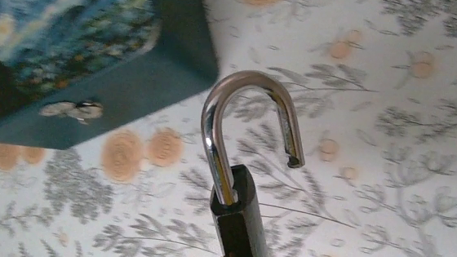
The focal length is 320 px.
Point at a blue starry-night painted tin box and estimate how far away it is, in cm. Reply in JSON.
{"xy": [84, 46], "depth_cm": 17.4}
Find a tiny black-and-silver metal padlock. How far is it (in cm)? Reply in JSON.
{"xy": [238, 210], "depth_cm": 8.4}
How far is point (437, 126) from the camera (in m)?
0.173
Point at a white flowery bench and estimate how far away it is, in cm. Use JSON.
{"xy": [403, 234], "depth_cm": 17.5}
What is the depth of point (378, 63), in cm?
18.7
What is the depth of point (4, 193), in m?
0.307
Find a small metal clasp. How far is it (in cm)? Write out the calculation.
Location: (73, 110)
Opposite edges: (46, 105), (101, 115)
Apparent size = sqrt((101 - 46)^2 + (115 - 105)^2) = 56 px
Actual size: about 3.7 cm
Depth = focal length * actual size / apparent size = 320 * 3.7 / 56 = 21.1 cm
